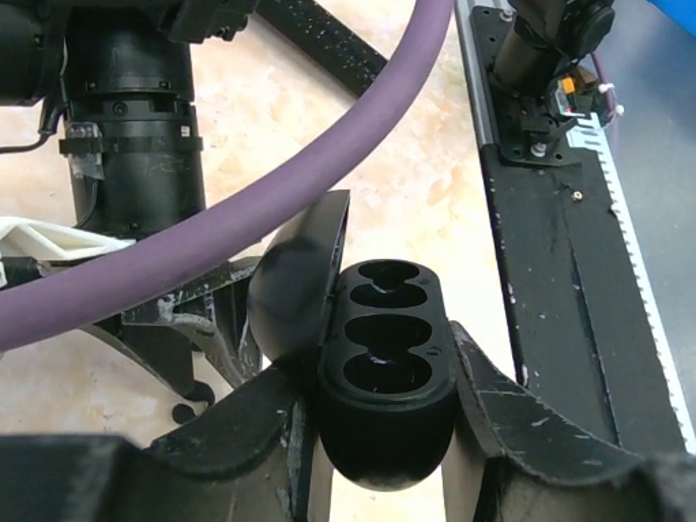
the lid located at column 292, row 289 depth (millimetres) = 99
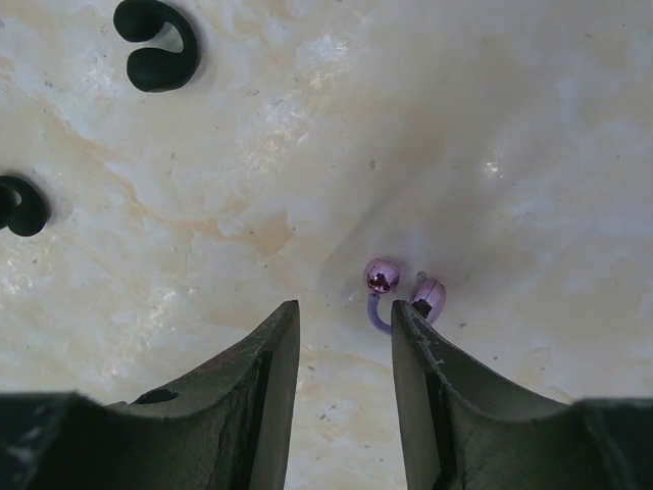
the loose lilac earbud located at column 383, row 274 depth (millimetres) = 158
